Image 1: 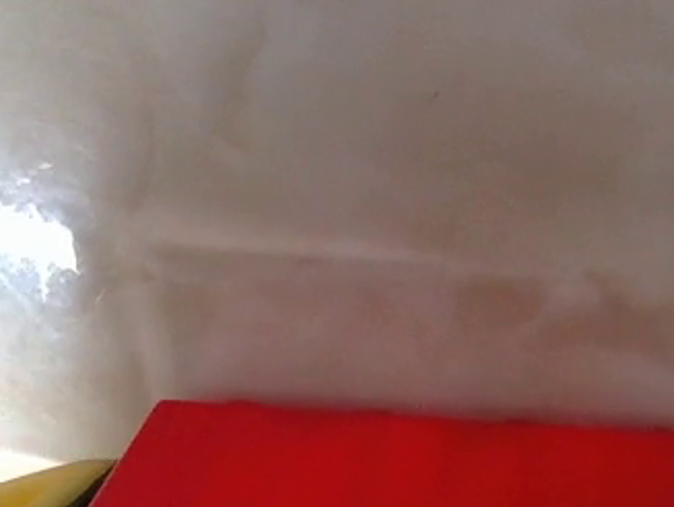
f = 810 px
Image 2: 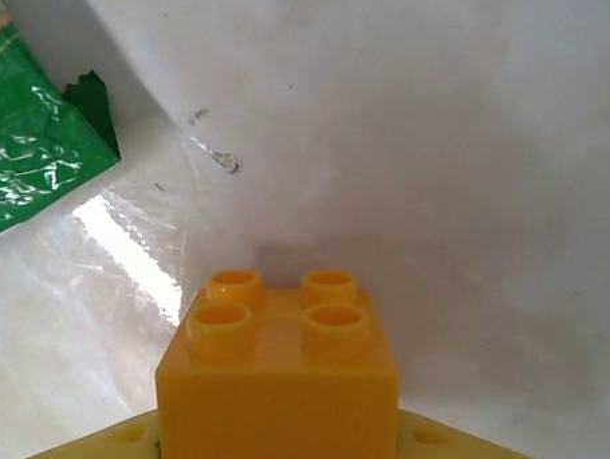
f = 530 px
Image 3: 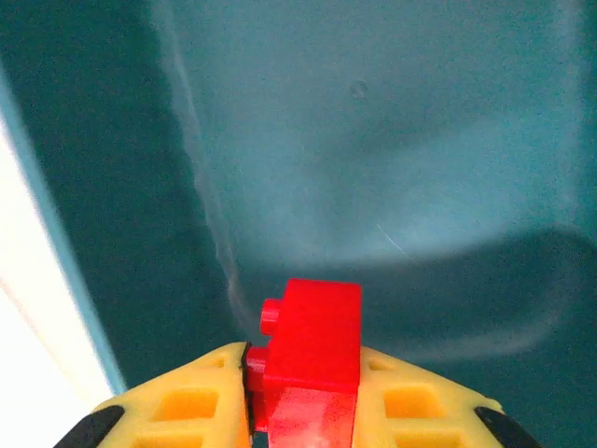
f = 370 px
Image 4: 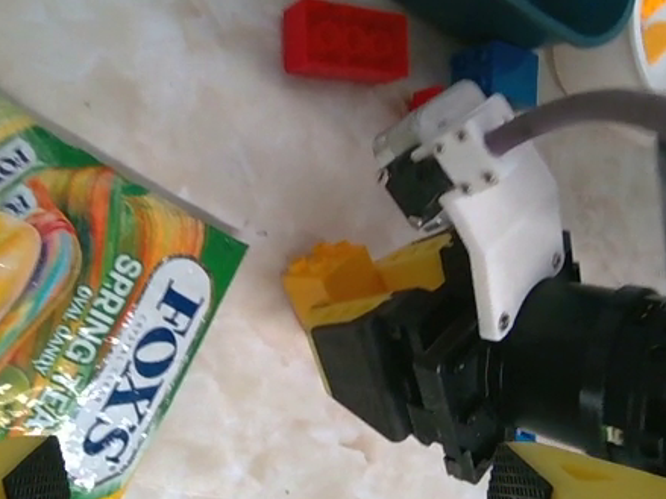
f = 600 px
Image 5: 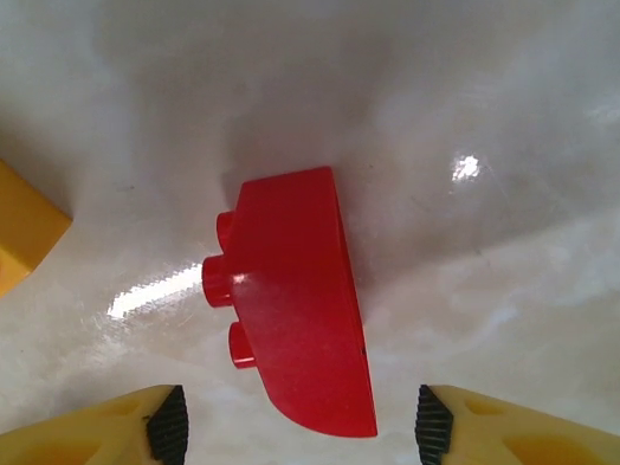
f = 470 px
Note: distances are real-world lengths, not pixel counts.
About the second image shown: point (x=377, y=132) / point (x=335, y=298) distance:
0.03 meters
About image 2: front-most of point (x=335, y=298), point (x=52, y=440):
point (x=335, y=298)
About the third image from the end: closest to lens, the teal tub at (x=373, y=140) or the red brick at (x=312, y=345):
the red brick
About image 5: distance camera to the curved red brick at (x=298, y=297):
0.07 meters
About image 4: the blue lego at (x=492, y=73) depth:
0.34 meters
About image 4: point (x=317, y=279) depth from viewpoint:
0.27 meters
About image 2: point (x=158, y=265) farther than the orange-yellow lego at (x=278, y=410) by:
0.03 meters
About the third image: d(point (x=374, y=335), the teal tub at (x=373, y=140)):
0.08 meters
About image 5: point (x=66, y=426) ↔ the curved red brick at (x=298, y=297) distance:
0.04 meters
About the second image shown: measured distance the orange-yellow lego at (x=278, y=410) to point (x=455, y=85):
0.06 meters
